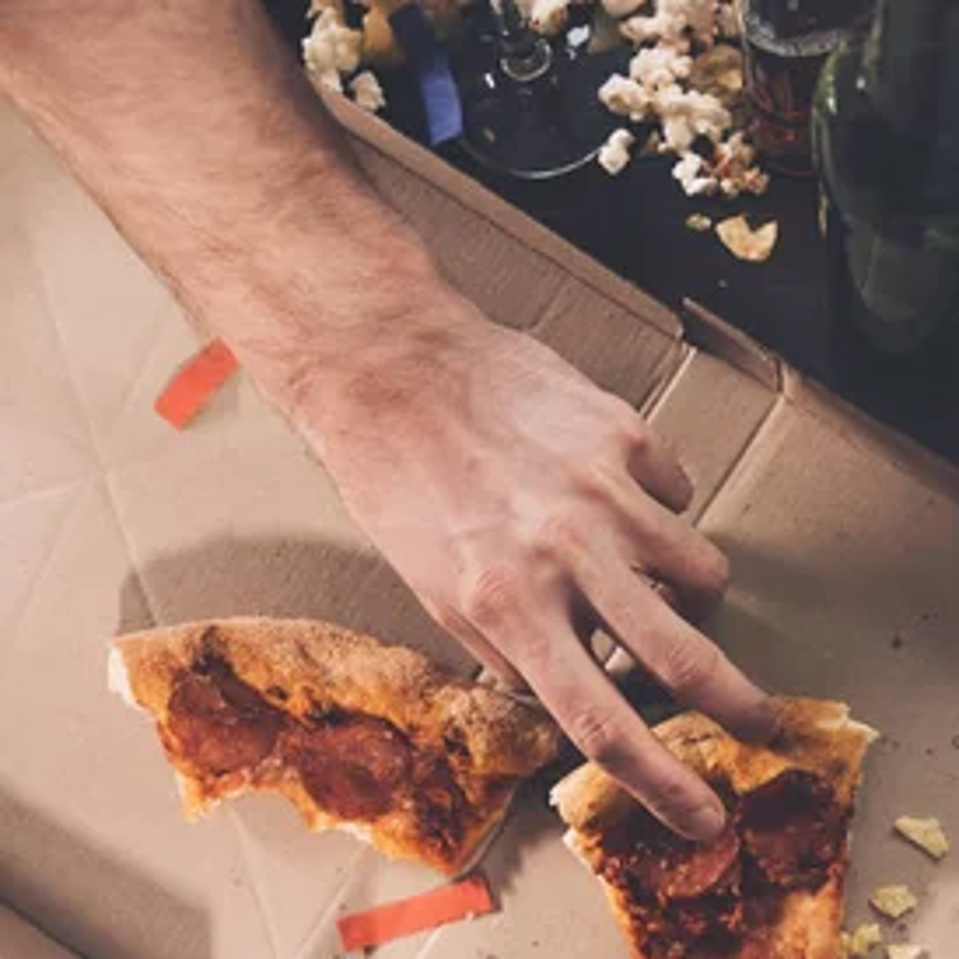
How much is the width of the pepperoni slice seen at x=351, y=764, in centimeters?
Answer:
Best guess: 3.8 centimeters.
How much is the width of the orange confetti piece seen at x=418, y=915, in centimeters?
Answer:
Best guess: 1.1 centimeters.
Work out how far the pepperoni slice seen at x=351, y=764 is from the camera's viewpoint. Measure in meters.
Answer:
Approximately 0.726 meters.
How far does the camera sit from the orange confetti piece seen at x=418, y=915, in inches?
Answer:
The depth is 28.9 inches.
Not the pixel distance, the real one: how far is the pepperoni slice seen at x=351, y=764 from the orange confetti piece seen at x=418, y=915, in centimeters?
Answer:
Roughly 5.0 centimeters.
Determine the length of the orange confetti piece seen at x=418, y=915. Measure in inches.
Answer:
Roughly 1.9 inches.
